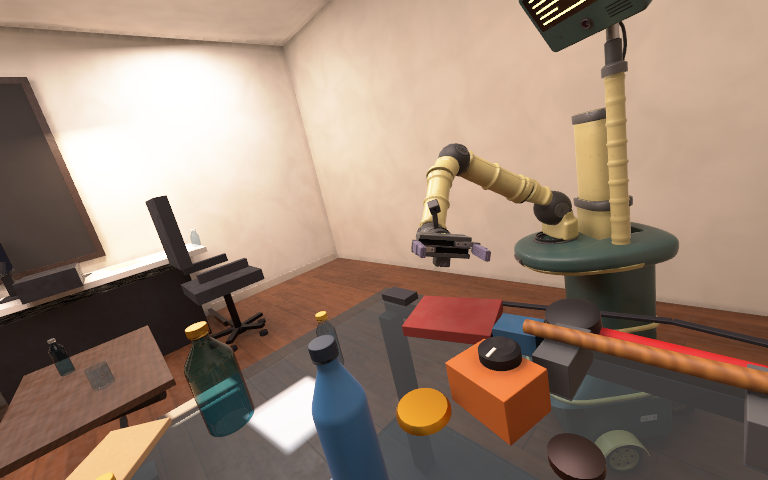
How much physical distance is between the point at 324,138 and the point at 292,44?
1.135 meters

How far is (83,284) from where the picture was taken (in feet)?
7.366

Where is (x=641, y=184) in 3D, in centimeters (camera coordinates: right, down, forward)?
(148.5, -32.0, 184.0)

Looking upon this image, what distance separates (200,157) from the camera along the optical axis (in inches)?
132.88

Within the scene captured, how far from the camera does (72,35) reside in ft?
8.881

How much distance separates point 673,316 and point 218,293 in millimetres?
2922

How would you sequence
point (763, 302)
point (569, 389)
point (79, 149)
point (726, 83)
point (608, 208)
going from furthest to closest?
point (79, 149)
point (763, 302)
point (726, 83)
point (608, 208)
point (569, 389)

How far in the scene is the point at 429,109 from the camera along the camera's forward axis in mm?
2704

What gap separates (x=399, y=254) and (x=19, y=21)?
3667 millimetres

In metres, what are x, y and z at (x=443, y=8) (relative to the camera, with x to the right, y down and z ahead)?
(0.437, -1.701, 2.345)

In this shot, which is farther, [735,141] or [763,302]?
[763,302]

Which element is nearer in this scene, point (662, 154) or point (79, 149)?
point (662, 154)

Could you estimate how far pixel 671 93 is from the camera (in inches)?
64.41

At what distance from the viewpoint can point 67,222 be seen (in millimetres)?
2695

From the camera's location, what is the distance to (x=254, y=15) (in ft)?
10.148

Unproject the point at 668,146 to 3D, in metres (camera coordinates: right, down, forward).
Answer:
(1.522, -0.500, 1.707)

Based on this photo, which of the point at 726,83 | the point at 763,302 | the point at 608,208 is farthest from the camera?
the point at 763,302

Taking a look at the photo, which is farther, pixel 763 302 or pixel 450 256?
pixel 763 302

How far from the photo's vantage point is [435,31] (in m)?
2.446

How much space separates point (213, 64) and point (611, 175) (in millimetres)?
3921

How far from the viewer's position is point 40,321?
2.222 m

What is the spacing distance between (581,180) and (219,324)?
3231mm

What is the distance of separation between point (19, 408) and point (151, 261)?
1538 mm
